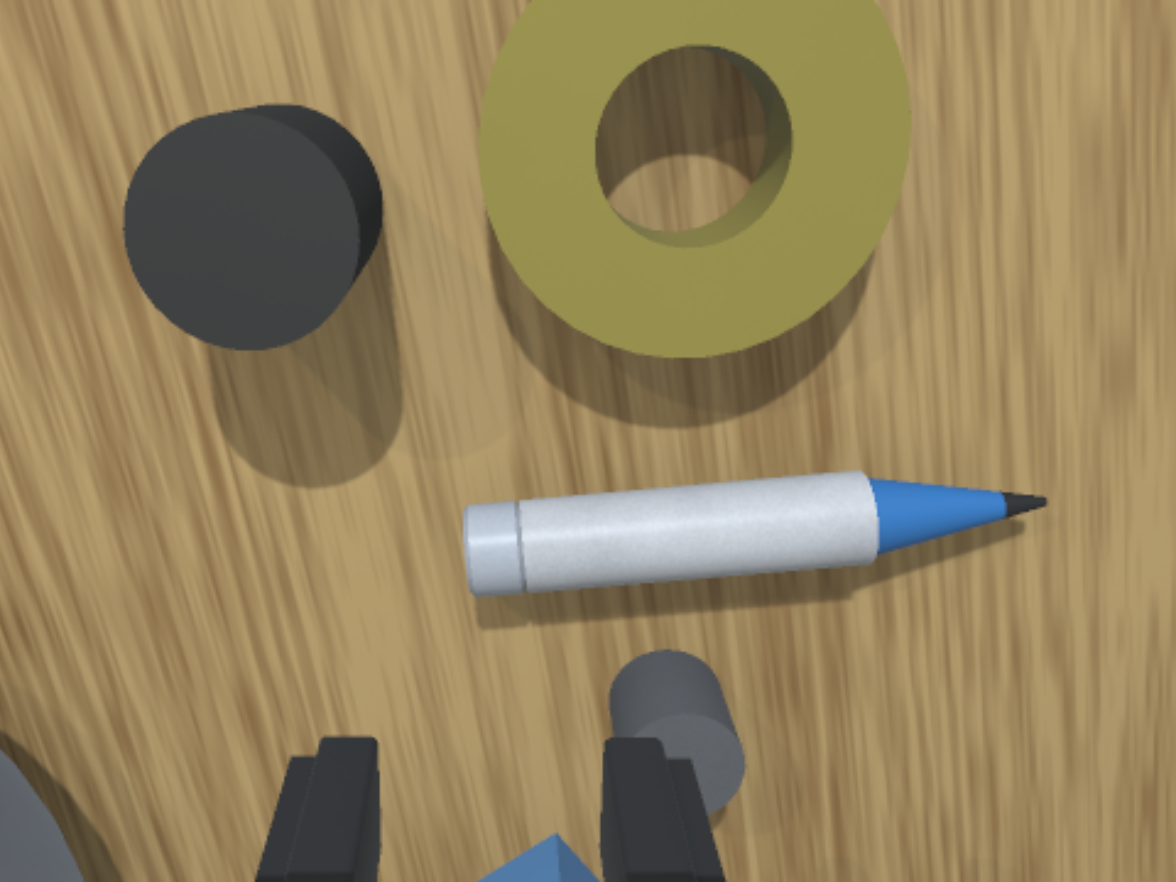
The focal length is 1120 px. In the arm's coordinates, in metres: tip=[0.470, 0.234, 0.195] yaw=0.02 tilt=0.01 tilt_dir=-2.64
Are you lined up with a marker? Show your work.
Marker: at (714, 530)
Spot straight below the gripper: (494, 444)
Gap right in the picture ≈ 0.040 m
Gap up in the picture ≈ -0.011 m
Picture right, in the arm's axes = (cos(yaw), sin(yaw)) = (cos(0.02), sin(0.02)) = (1.000, 0.020)
Picture up, in the arm's axes = (-sin(yaw), cos(yaw)) = (-0.020, 1.000)
Move = gap right × picture right + gap up × picture up = 0.040 × (1.000, 0.020) + (-0.011) × (-0.020, 1.000) = (0.040, -0.010) m
Target = tip + move = (0.470, 0.234) + (0.040, -0.010) = (0.510, 0.224) m
Length of the move = √(0.040² + (-0.010)²) = 0.041 m
Lined up (within 0.02 m)? 0.041 ≥ 0.02, so no
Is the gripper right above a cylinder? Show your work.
Cylinder: at (682, 719)
Spot straight below the gripper: (494, 444)
Gap right in the picture ≈ 0.035 m
Gap up in the picture ≈ -0.046 m
Picture right, in the arm's axes = (cos(yaw), sin(yaw)) = (cos(0.02), sin(0.02)) = (1.000, 0.020)
Picture up, in the arm's axes = (-sin(yaw), cos(yaw)) = (-0.020, 1.000)
Move = gap right × picture right + gap up × picture up = 0.035 × (1.000, 0.020) + (-0.046) × (-0.020, 1.000) = (0.036, -0.045) m
Target = tip + move = (0.470, 0.234) + (0.036, -0.045) = (0.506, 0.189) m
Length of the move = √(0.036² + (-0.045)²) = 0.058 m
Lined up (within 0.02 m)? 0.058 ≥ 0.02, so no
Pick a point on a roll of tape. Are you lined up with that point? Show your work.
Roll of tape: at (733, 258)
Spot straight below the gripper: (494, 444)
Gap right in the picture ≈ 0.040 m
Gap up in the picture ≈ 0.040 m
Picture right, in the arm's axes = (cos(yaw), sin(yaw)) = (cos(0.02), sin(0.02)) = (1.000, 0.020)
Picture up, in the arm's axes = (-sin(yaw), cos(yaw)) = (-0.020, 1.000)
Move = gap right × picture right + gap up × picture up = 0.040 × (1.000, 0.020) + 0.040 × (-0.020, 1.000) = (0.039, 0.041) m
Target = tip + move = (0.470, 0.234) + (0.039, 0.041) = (0.509, 0.275) m
Length of the move = √(0.039² + 0.041²) = 0.057 m
Lined up (within 0.02 m)? 0.057 ≥ 0.02, so no
